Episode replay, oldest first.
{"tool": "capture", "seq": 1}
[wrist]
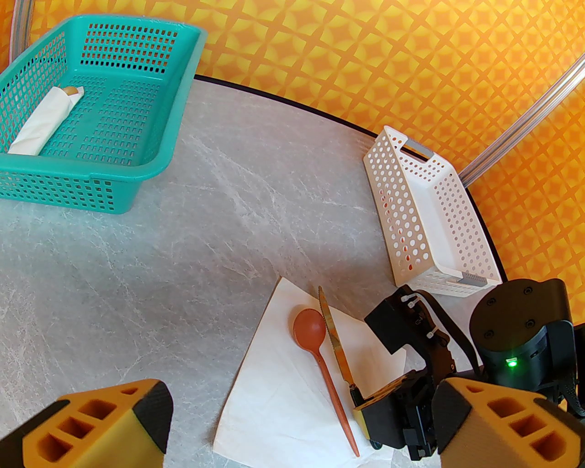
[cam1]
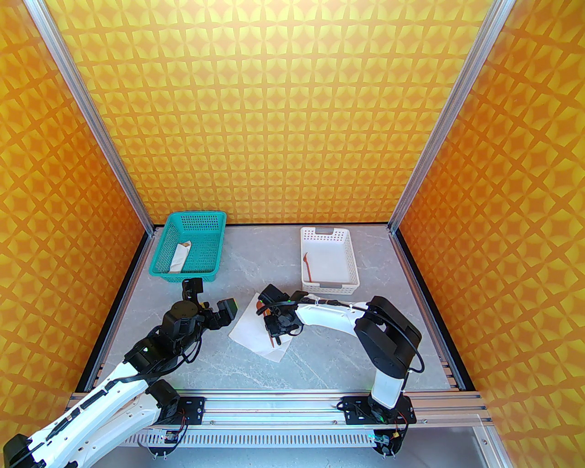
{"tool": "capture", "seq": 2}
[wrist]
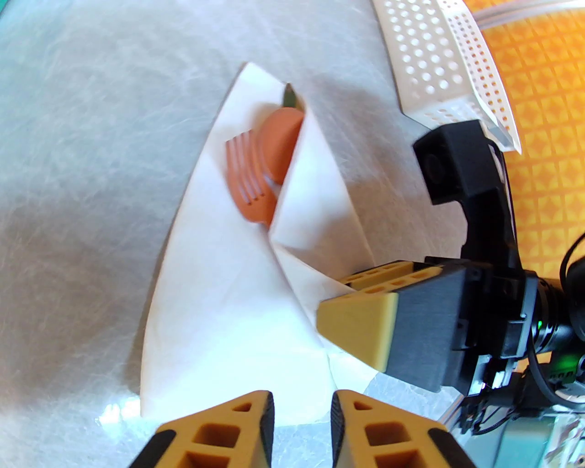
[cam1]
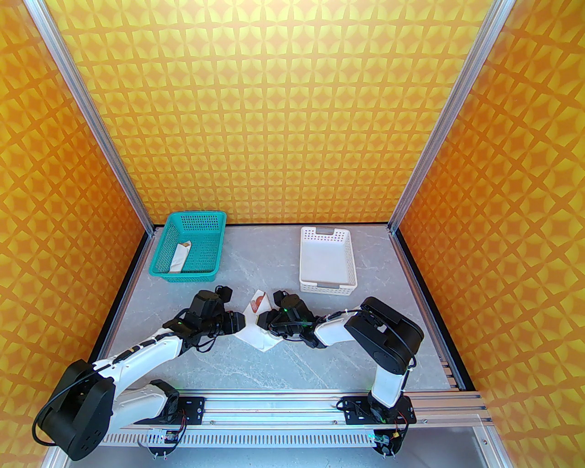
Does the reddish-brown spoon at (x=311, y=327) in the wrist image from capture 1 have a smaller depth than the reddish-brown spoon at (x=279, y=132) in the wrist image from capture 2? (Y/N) N.
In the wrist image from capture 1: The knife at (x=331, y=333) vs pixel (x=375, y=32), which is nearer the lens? The knife at (x=331, y=333).
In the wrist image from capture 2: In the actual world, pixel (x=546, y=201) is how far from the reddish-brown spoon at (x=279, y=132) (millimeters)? 675 mm.
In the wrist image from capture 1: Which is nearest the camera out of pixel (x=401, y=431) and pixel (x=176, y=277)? Pixel (x=401, y=431).
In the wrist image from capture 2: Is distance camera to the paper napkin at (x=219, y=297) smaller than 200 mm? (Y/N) Y.
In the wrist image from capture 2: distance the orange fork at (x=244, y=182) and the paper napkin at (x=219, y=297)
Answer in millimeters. 58 mm.
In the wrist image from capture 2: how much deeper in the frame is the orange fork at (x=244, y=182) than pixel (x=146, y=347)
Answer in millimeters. 31 mm.
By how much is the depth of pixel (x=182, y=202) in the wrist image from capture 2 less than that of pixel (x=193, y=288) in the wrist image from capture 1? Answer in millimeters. 147 mm.
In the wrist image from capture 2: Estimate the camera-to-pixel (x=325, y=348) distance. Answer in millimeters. 183 mm.
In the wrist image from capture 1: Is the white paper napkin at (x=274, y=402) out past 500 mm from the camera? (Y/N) N.
